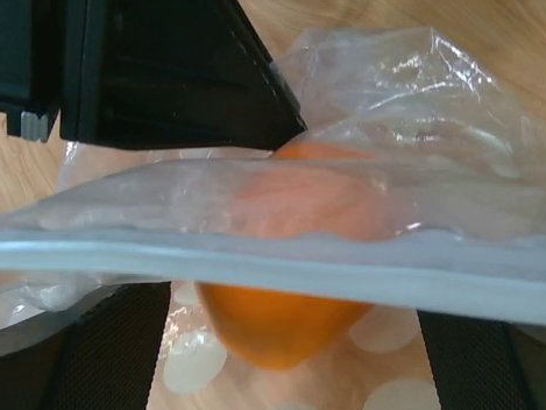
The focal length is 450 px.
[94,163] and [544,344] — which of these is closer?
[544,344]

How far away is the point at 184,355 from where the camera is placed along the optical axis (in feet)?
0.714

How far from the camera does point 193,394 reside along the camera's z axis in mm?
209

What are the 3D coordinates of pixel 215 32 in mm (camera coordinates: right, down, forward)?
(-17, -53, 139)

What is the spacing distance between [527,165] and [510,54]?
54 mm

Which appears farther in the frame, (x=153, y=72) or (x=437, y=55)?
(x=437, y=55)

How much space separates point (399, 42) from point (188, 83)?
0.113 m

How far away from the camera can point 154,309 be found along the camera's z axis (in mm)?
136

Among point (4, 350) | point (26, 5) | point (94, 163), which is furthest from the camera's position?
point (94, 163)

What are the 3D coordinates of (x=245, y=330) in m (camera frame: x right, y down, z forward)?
(-0.009, 0.042, 0.150)

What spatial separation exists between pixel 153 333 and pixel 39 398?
0.193 ft

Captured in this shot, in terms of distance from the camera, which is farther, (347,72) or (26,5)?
(347,72)

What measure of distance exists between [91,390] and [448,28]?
0.206 meters

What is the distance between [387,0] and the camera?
230 mm

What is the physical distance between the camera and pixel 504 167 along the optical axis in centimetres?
17.5

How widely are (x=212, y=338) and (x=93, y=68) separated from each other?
135 mm

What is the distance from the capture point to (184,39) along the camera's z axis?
0.455ft

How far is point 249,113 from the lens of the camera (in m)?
0.163

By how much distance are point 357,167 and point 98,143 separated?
8.8cm

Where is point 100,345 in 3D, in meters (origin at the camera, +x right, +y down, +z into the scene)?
(-0.037, 0.031, 0.099)

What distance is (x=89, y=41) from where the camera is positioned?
122 mm

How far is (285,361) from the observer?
0.521ft

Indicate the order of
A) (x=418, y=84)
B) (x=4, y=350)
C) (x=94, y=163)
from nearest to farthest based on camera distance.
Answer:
1. (x=4, y=350)
2. (x=418, y=84)
3. (x=94, y=163)
